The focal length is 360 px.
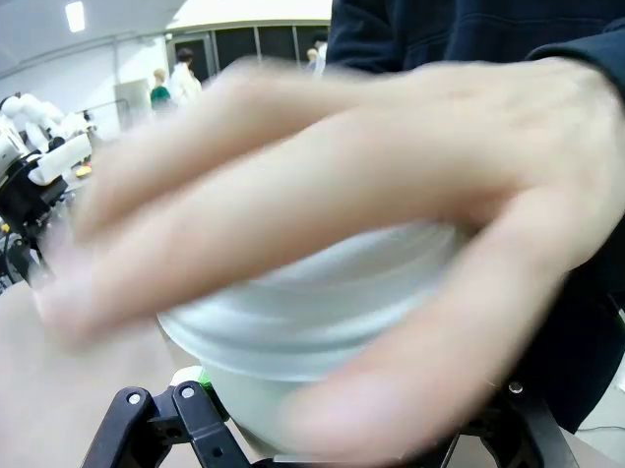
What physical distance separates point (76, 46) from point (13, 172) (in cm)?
639.4

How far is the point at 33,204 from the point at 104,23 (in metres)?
5.57

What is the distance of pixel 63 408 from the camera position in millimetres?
302

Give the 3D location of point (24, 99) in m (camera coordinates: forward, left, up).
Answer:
(1.394, 1.568, 0.743)

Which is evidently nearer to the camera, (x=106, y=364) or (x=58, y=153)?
(x=58, y=153)

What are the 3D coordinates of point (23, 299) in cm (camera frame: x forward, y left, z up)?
(54.6, 58.4, -12.8)

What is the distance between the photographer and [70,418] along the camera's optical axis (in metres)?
0.29

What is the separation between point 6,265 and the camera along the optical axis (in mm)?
1456

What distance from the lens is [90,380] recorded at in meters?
0.35

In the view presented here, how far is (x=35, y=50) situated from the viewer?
4032 mm

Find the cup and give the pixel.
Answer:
(293, 336)

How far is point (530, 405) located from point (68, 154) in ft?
1.32

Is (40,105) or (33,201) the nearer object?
(33,201)

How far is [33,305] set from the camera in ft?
1.71

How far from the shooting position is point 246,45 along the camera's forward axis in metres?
6.04

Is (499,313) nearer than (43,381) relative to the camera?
Yes

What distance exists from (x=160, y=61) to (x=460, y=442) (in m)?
6.68

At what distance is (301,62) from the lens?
6694mm
